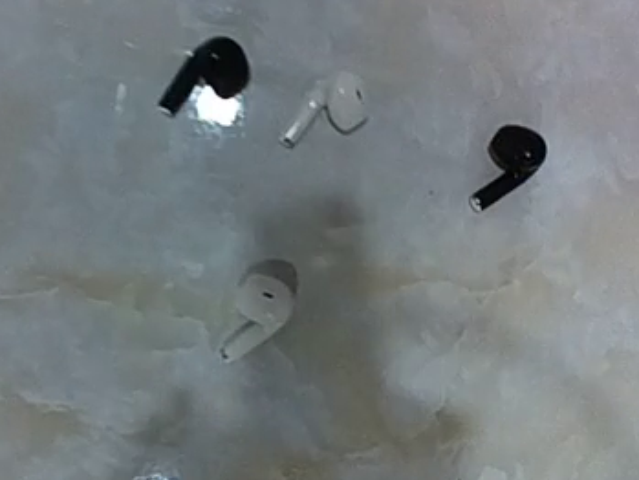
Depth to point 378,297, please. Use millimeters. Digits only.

205

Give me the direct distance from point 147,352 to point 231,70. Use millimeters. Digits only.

96

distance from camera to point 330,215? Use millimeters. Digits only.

201

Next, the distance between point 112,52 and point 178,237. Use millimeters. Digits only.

65

